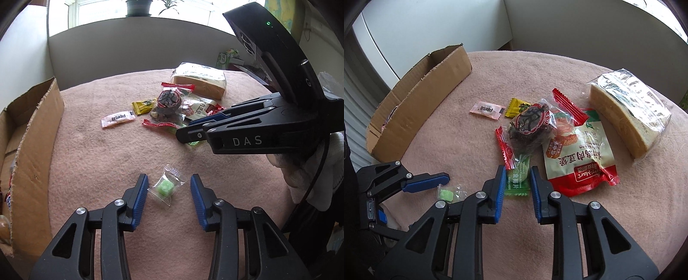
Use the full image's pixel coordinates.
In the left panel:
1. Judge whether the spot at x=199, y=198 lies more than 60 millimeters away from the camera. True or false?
True
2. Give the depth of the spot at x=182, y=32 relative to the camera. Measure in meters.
0.589
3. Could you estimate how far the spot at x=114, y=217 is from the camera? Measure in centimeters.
6.2
